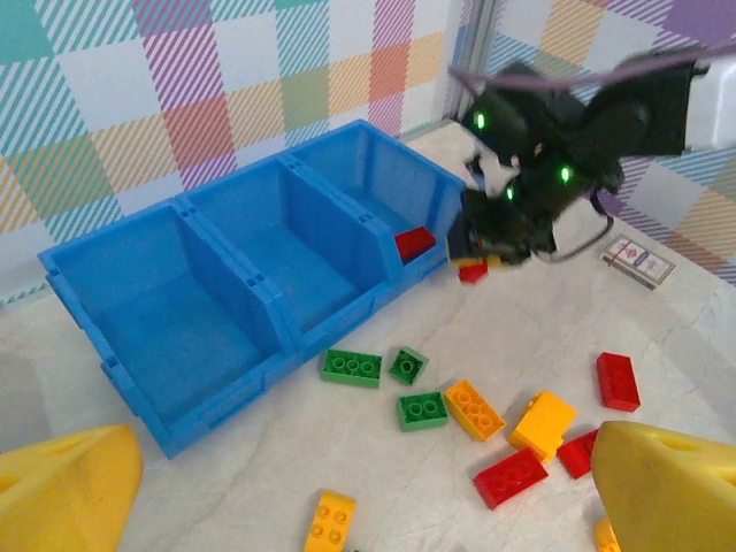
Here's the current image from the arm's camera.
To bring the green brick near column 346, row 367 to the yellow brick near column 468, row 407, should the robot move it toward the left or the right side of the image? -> Right.
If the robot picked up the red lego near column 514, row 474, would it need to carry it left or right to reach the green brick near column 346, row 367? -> Left.
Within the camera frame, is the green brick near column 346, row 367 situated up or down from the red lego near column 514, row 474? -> Up.
